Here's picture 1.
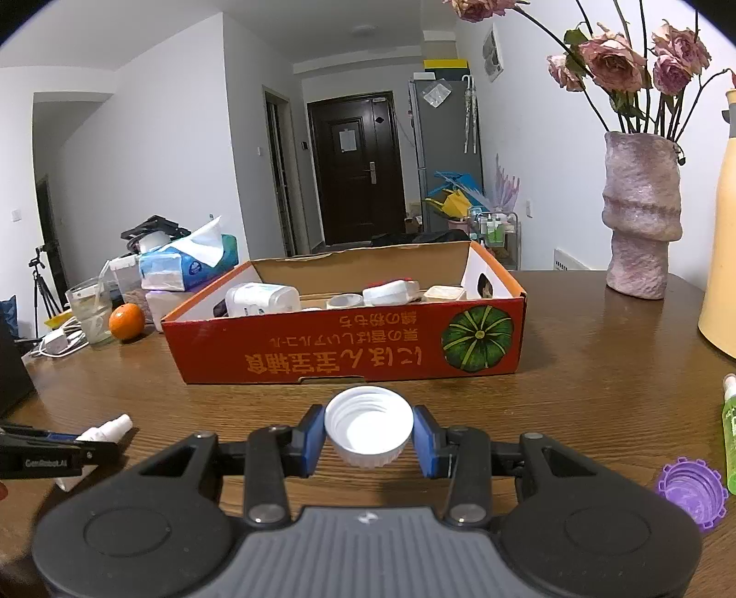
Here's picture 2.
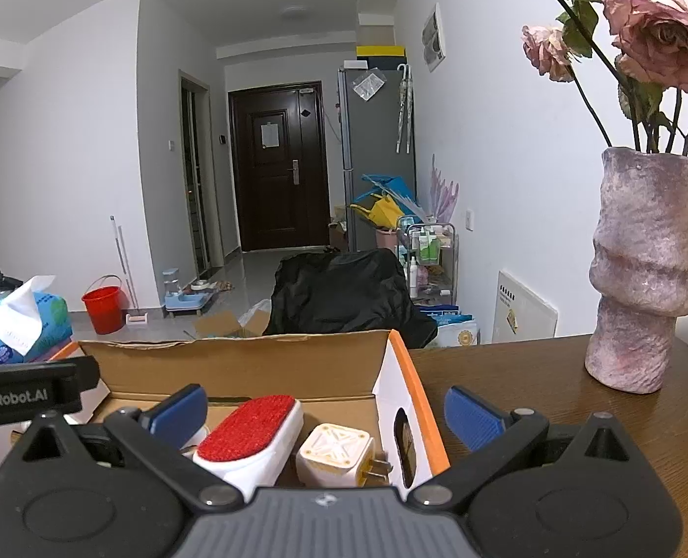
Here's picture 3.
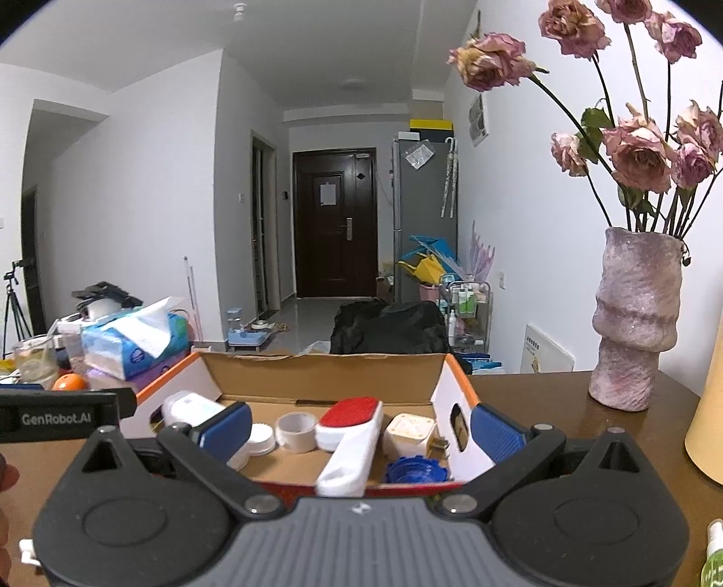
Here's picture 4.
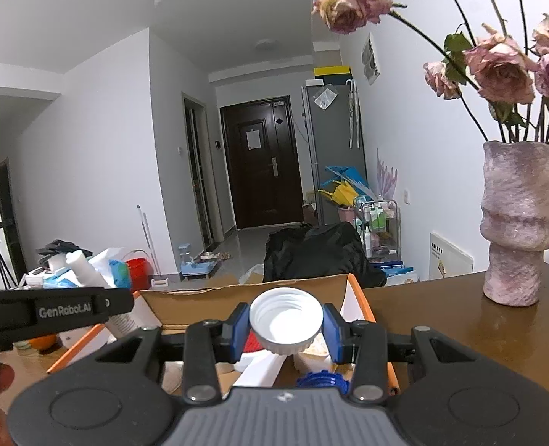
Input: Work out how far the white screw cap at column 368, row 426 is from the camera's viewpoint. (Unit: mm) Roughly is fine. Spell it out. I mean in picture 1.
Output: one hundred thirty-seven millimetres
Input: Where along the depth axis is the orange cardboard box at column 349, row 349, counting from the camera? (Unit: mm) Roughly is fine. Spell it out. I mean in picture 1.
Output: two hundred seventy-three millimetres
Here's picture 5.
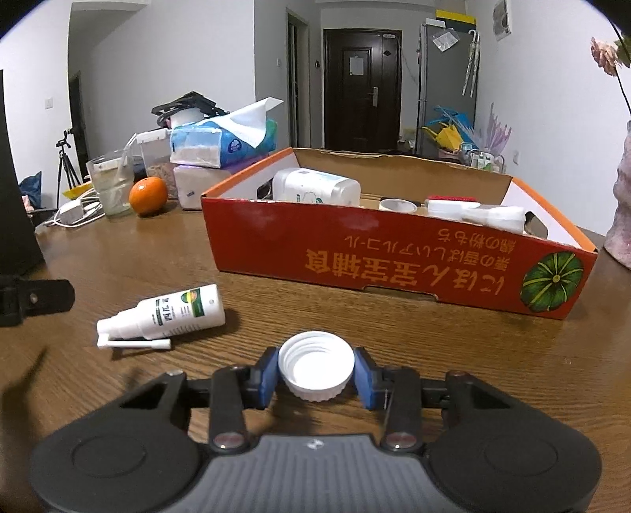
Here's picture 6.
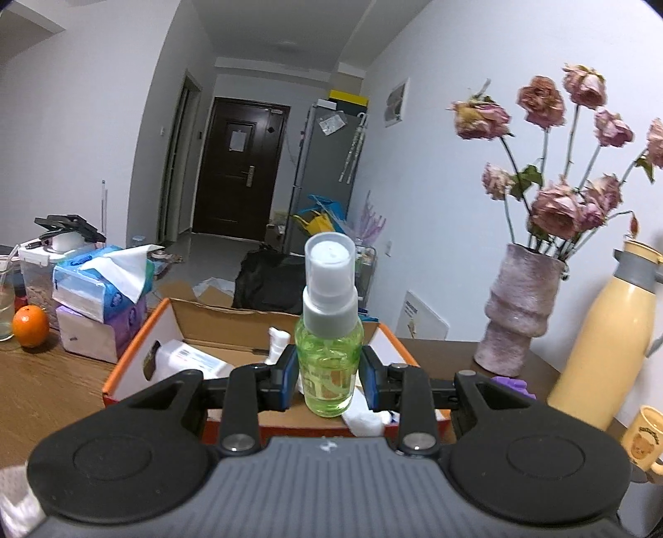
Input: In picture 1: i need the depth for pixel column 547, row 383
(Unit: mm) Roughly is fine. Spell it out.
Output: two hundred fifty-four millimetres
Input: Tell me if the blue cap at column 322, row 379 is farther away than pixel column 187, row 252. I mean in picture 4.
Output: nope
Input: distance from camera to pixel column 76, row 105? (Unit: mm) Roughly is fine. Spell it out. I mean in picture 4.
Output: two thousand four hundred thirty-three millimetres
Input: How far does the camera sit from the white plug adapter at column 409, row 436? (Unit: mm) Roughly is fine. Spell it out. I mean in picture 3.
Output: two hundred ninety-six millimetres
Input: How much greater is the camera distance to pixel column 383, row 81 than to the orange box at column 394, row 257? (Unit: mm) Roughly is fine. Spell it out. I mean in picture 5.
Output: three thousand two hundred seventy-eight millimetres
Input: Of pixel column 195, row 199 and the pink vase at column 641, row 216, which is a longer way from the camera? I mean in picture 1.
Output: pixel column 195, row 199
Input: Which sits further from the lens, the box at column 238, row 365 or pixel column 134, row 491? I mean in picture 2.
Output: the box at column 238, row 365
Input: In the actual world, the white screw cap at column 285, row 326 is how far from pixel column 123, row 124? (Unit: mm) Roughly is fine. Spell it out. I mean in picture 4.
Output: two thousand nine hundred forty-five millimetres
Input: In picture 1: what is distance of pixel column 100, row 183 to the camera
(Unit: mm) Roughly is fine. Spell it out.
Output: two thousand three hundred eighty millimetres
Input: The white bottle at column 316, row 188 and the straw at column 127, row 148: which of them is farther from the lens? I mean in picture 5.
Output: the straw
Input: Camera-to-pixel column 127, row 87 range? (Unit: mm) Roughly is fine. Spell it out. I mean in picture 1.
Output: one thousand nine hundred sixty-nine millimetres
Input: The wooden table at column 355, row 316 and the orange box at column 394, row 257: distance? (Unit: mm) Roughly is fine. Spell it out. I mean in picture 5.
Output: fifty millimetres
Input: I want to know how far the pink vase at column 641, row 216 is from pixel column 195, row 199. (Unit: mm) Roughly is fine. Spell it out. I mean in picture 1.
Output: two thousand nine hundred thirty-five millimetres
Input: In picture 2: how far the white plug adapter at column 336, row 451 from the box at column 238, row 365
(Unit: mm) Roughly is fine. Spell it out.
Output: one hundred thirty-six millimetres
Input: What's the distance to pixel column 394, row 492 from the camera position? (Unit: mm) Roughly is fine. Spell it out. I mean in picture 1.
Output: one hundred eighty-three millimetres
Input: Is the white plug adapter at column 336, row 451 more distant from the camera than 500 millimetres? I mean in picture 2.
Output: nope
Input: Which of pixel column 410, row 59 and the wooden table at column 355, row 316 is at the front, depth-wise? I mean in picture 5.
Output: the wooden table at column 355, row 316
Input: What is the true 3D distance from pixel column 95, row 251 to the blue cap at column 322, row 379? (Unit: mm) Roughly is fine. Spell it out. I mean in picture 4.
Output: three thousand two hundred eight millimetres
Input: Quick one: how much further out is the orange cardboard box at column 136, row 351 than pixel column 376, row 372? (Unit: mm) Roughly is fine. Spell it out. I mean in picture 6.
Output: one hundred fifty-seven millimetres
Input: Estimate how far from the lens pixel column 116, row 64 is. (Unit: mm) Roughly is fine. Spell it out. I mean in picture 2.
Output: one thousand nine hundred forty-five millimetres
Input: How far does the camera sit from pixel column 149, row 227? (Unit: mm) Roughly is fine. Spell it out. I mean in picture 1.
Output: four hundred fifty-five millimetres
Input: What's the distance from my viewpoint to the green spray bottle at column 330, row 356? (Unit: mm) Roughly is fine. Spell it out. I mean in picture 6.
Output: one hundred twenty-four millimetres
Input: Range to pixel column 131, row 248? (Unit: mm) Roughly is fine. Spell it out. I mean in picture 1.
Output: four hundred seventy-one millimetres
